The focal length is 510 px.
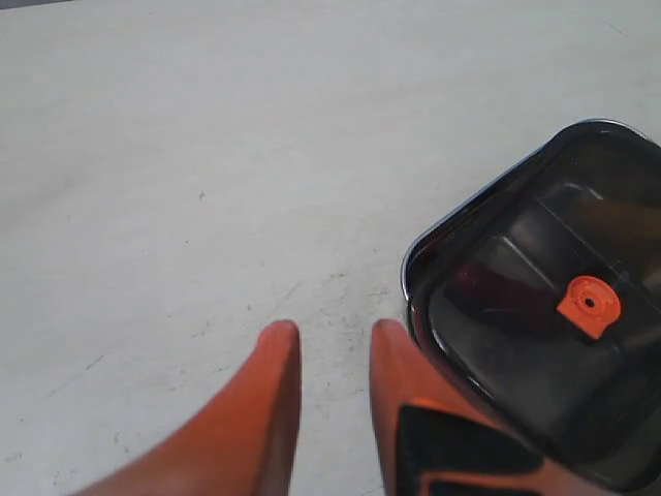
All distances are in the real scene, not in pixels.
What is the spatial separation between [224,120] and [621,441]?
1.185 feet

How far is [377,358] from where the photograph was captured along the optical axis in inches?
4.20

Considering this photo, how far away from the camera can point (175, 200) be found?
0.385m

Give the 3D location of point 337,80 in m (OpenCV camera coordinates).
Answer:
(0.007, -0.129, 0.455)

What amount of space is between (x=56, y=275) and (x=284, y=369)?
0.313 meters

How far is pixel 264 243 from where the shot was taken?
0.374m

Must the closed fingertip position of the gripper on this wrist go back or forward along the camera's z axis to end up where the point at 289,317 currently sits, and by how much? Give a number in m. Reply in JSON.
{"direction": "forward", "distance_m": 0.229}

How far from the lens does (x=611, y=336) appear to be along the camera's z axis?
0.347 meters

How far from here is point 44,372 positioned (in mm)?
321

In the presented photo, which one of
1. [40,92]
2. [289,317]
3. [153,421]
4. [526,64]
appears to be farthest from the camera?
[526,64]

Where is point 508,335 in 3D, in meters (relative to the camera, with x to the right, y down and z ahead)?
(0.121, 0.074, 0.344)

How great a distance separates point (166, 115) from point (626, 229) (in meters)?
0.359

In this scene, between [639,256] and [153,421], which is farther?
[639,256]

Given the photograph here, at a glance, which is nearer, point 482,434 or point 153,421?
point 482,434

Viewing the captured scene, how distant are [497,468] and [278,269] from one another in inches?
12.09

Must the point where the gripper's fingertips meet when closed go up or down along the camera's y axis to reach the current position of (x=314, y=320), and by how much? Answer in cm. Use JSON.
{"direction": "down", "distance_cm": 3.4}

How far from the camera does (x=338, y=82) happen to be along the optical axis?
1.488ft

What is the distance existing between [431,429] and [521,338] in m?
0.297

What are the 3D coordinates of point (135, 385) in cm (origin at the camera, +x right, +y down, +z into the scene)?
(-12.1, 10.1, 32.1)

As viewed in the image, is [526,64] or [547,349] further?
[526,64]

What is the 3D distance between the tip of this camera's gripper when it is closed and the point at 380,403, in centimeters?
1.7

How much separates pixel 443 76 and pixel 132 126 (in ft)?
0.899

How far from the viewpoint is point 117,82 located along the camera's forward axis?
17.07 inches

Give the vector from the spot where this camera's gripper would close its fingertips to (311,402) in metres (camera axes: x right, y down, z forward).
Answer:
(-0.013, 0.081, 0.204)

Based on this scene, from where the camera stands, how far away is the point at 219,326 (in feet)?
1.125

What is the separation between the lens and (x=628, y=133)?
13.88 inches

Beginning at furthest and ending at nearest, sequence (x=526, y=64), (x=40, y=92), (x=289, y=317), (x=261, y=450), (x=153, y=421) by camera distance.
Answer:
(x=526, y=64)
(x=40, y=92)
(x=289, y=317)
(x=153, y=421)
(x=261, y=450)
